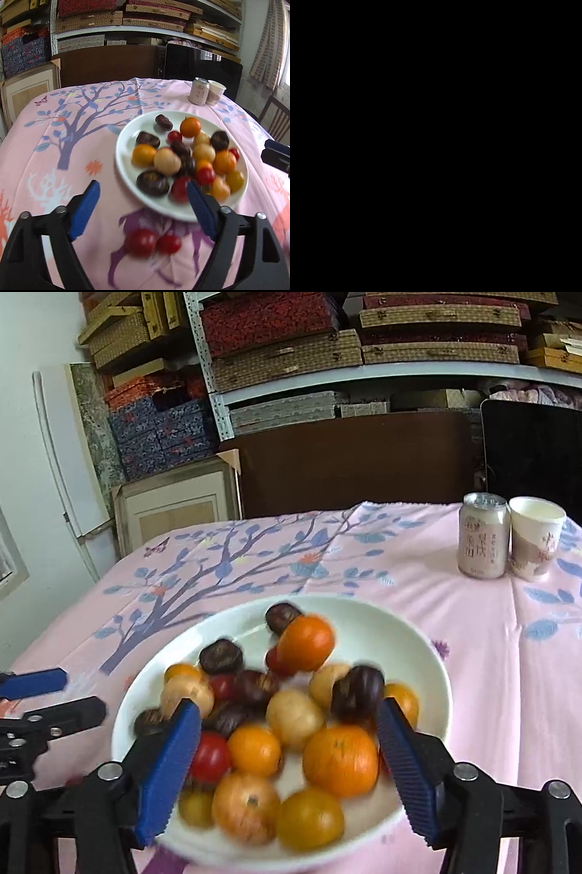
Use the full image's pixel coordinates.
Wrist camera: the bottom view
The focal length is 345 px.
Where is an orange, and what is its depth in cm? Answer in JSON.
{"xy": [306, 643], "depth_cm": 25.0}
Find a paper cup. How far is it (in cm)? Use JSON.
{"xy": [534, 544], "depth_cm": 30.6}
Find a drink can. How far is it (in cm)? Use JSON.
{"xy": [483, 541], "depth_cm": 33.6}
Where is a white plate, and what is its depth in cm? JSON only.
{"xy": [406, 634], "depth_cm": 27.0}
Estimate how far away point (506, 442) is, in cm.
77.9
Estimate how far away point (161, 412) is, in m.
1.224
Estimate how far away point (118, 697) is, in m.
0.322
